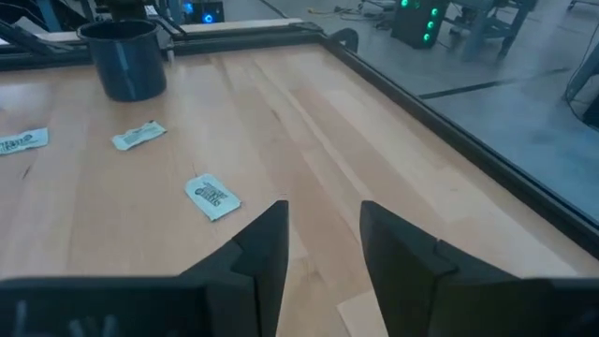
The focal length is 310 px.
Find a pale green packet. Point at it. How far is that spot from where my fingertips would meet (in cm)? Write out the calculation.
Where the fingertips would meet: at (331, 221), depth ≈ 10.9 cm
Pale green packet: at (136, 136), depth ≈ 37.7 cm
Ahead = object depth − fingertip depth = 37.7 − 10.9 = 26.8 cm
Right of the fingertips ≈ -21.6 cm
Down from the fingertips ≈ -6.0 cm
Straight-line distance = √(ahead² + right² + down²) = √(26.8² + (-21.6)² + (-6.0)²) = 34.9 cm
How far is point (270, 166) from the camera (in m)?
0.35
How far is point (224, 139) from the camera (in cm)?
38.3
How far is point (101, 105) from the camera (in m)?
0.43
